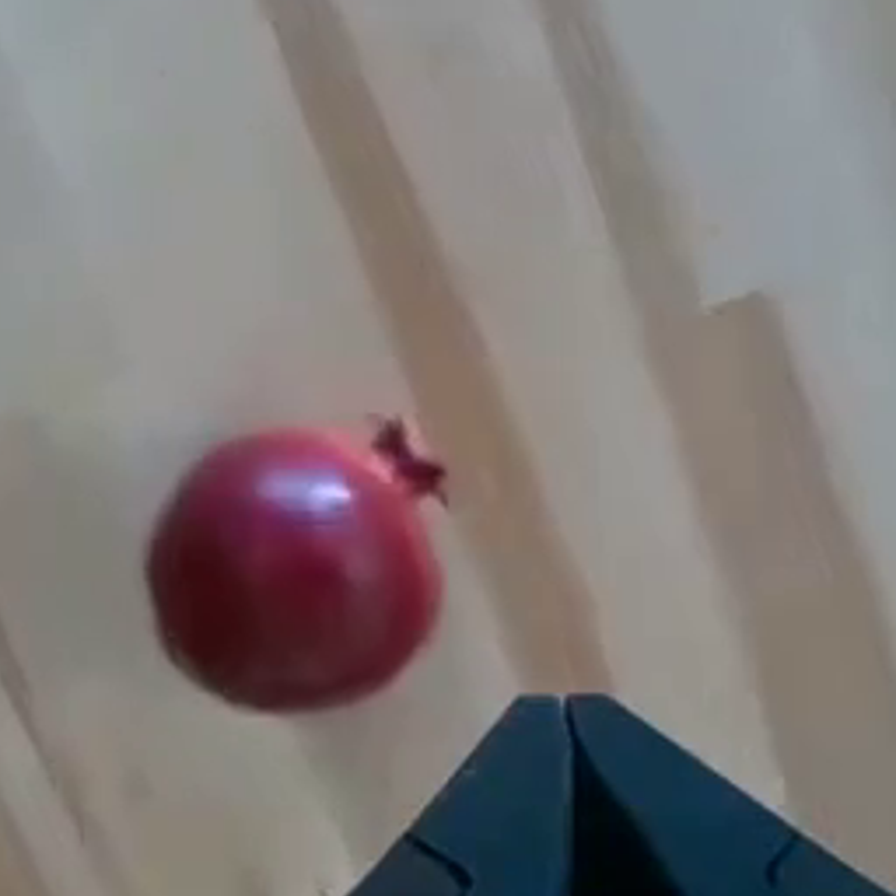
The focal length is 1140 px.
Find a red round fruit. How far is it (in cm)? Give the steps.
Pixel: (292, 568)
Opposite edges: (148, 565), (439, 565)
Span in the image = 439 − 148 = 291 px
Actual span ≈ 5.1 cm
Distance from the camera = focal length × actual span ÷ span in the image = 1140 × 5.1 ÷ 291 = 20.0 cm
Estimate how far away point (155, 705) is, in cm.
21.7
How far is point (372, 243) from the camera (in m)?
0.204
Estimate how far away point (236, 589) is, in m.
0.188
